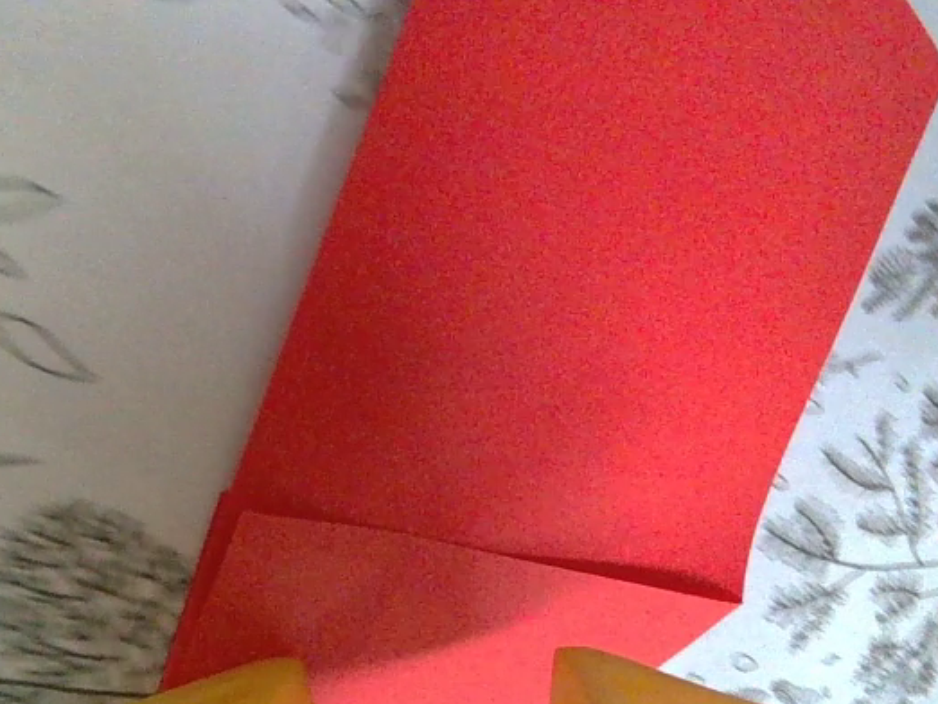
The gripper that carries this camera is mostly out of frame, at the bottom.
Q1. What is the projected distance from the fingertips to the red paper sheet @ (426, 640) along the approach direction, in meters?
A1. 0.007 meters

